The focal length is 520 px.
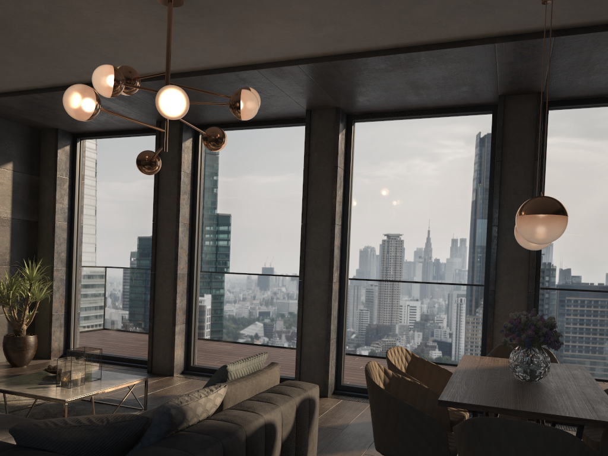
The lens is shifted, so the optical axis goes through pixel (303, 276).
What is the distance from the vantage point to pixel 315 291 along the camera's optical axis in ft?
18.2

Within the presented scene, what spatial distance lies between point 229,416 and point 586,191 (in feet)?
13.2

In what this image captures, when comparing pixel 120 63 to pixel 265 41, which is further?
pixel 120 63

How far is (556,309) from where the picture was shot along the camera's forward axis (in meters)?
4.94

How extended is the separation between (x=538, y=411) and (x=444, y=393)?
0.43m

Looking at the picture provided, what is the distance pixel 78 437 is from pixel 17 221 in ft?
18.0

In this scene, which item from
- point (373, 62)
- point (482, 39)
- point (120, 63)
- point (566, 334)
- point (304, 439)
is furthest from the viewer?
point (566, 334)

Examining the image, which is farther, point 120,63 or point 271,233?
point 271,233

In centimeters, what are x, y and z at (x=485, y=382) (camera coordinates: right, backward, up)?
(98, -283, -57)

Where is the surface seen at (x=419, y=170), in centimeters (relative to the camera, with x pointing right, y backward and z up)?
(119, -540, 109)

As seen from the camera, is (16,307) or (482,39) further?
(16,307)

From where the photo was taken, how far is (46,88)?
5.32 meters

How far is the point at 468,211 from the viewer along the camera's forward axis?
17.1ft

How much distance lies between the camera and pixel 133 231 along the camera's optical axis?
6.72 metres

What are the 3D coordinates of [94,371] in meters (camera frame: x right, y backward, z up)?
(-1.76, -4.41, -0.81)

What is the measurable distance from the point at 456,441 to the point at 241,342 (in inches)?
167

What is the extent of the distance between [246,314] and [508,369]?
3486mm

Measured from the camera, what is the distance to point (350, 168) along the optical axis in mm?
5631

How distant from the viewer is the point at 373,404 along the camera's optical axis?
8.98 feet

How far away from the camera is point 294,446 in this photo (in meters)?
3.04

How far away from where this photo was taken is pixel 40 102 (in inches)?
223

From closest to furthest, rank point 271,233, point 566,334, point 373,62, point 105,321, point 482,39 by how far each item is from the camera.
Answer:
point 482,39
point 373,62
point 566,334
point 271,233
point 105,321

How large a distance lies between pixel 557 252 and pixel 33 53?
16.3 ft
